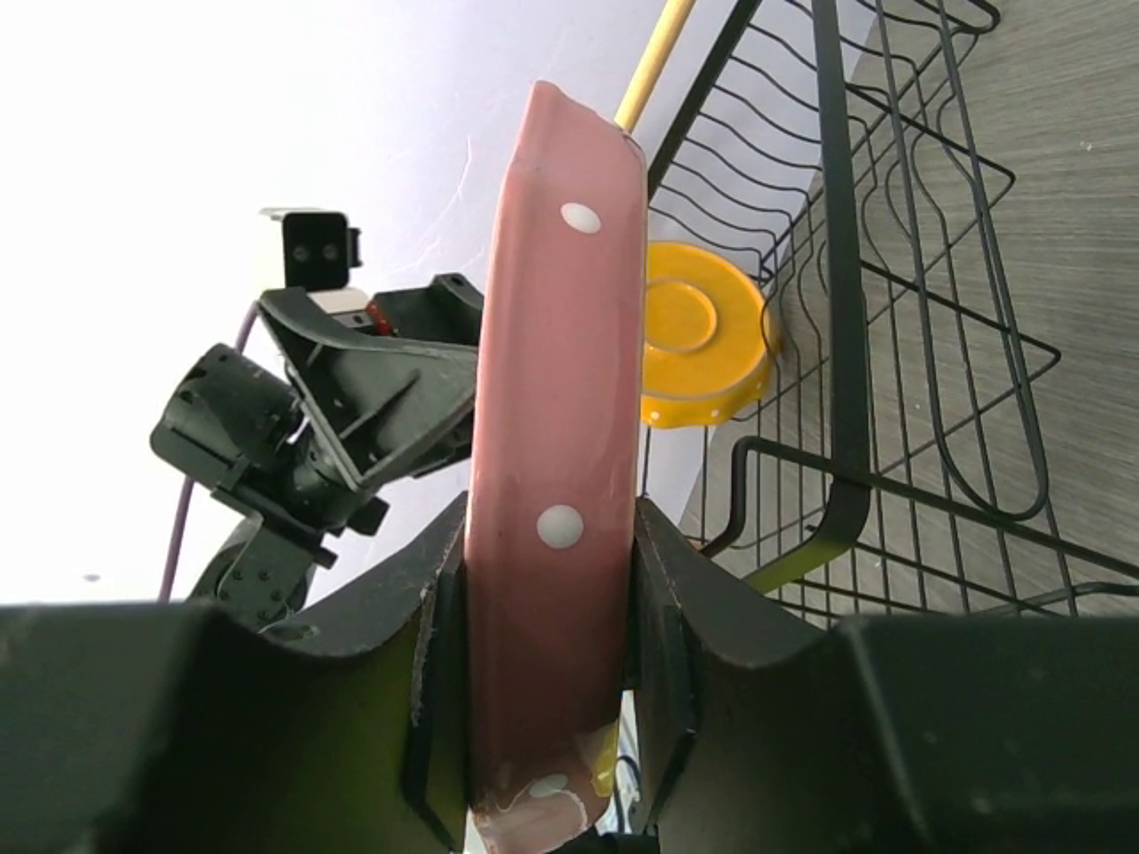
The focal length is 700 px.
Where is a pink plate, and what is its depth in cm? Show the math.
Position in the image: (559, 351)
Edge pixels: (474, 465), (634, 475)
Apparent size = sqrt((634 - 474)^2 + (475 - 465)^2) = 160 px
Real size ≈ 2.5 cm
Depth = focal length * real size / apparent size = 700 * 2.5 / 160 = 10.9 cm
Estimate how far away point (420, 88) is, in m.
0.605
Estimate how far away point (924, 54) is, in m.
0.514
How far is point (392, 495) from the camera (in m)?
0.716
